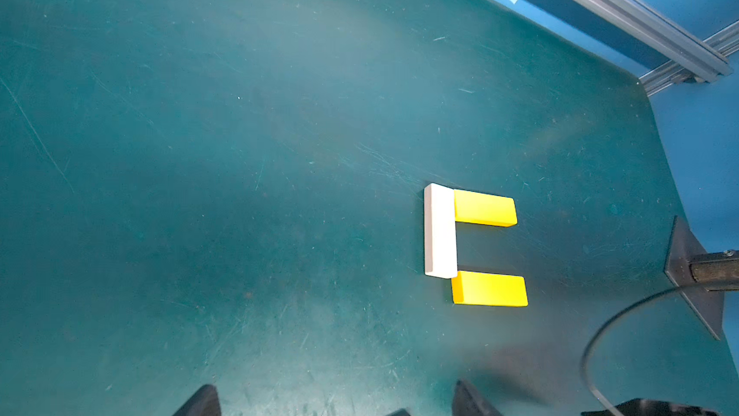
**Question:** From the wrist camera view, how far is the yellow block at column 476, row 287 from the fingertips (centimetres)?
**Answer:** 23.0cm

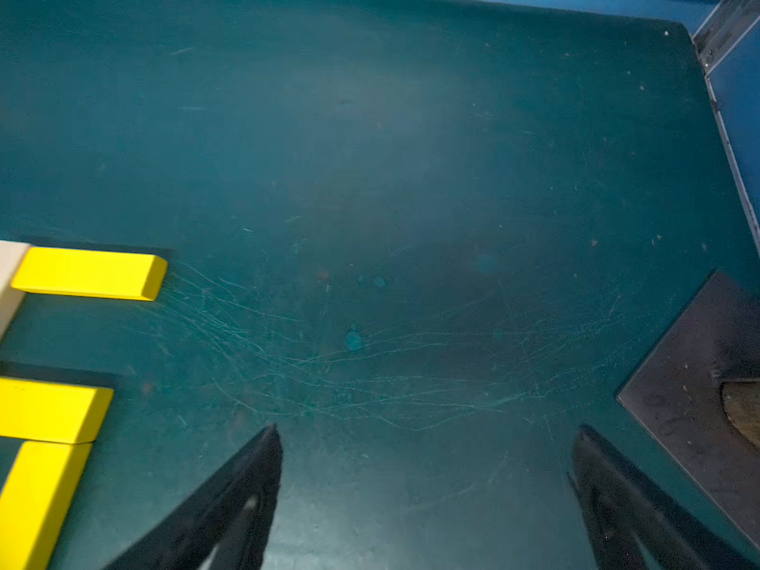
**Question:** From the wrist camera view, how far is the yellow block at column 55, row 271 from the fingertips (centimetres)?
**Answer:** 30.6cm

